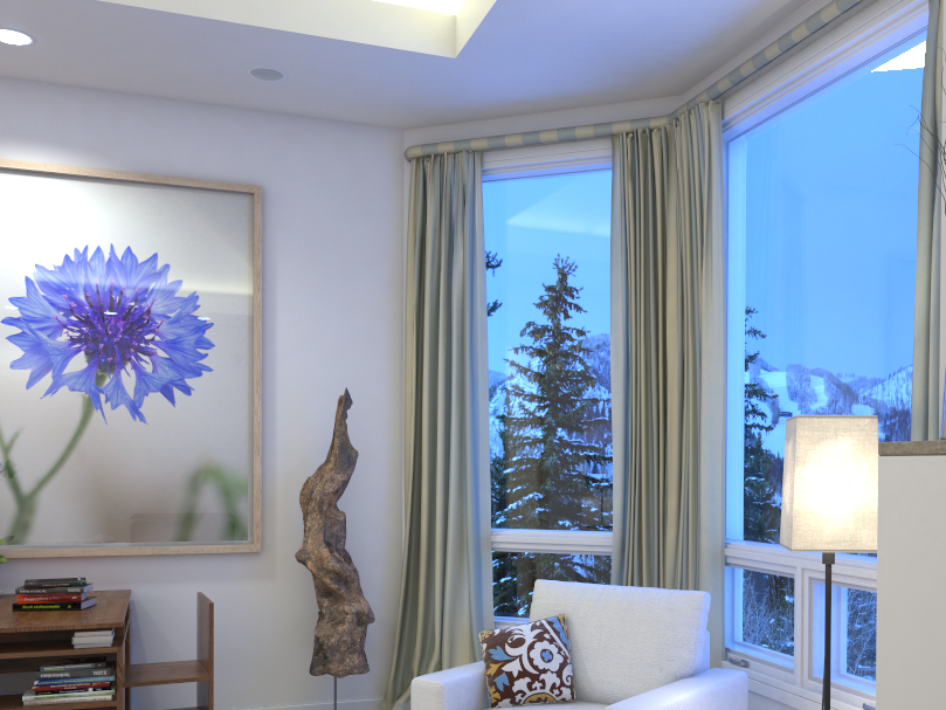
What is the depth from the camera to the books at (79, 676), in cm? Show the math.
Opposite edges: (35, 680), (115, 676)
True size parallel to the image plane ~ 24.7 cm
Size in pixels = sqrt((115 - 35)**2 + (680 - 676)**2) = 80 px
Focal length ~ 1040 px
Distance from the camera = focal length * true size / size in pixels = 1040 * 24.7 / 80 = 321.1 cm
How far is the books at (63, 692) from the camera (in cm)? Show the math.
Opposite edges: (22, 696), (115, 690)
True size parallel to the image plane ~ 28.6 cm
Size in pixels = sqrt((115 - 22)**2 + (696 - 690)**2) = 93 px
Distance from the camera = focal length * true size / size in pixels = 1040 * 28.6 / 93 = 319.8 cm
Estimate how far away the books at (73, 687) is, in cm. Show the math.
Opposite edges: (32, 687), (115, 683)
True size parallel to the image plane ~ 25.8 cm
Size in pixels = sqrt((115 - 32)**2 + (687 - 683)**2) = 83 px
Distance from the camera = focal length * true size / size in pixels = 1040 * 25.8 / 83 = 323.3 cm
